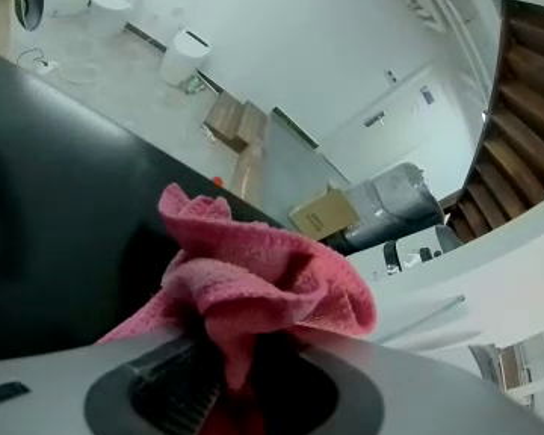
I'm trying to tell which is farther from the camera, point <322, 92> or point <129, 47>. point <322, 92>
From where this photo was taken, how far away is point <197, 111>? Give it in meters. A rough figure will do. 2.3 m
Is it the case that point <334, 112> is closer to the camera than point <115, 82>? nope
Tell me the distance from the camera to point <121, 6>. Give it in meters. A rough figure will do. 1.6 m
Estimate depth: point <390, 59>. Give it in meters. A rough figure will do. 2.4 m
